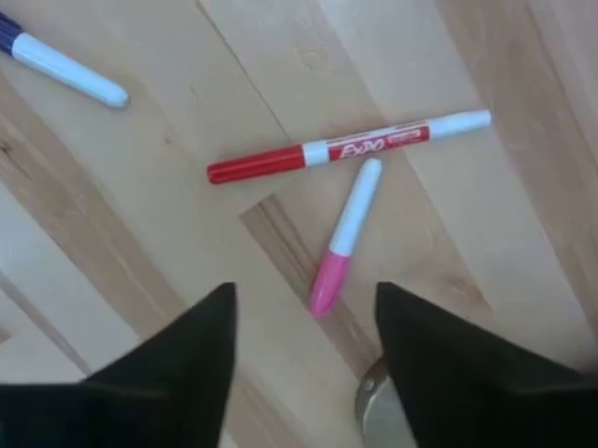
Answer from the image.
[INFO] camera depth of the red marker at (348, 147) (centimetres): 19.3
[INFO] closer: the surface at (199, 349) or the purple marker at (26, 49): surface at (199, 349)
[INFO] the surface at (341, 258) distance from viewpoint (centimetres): 21.0
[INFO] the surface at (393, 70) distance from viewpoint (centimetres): 19.2
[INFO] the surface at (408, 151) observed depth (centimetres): 20.4
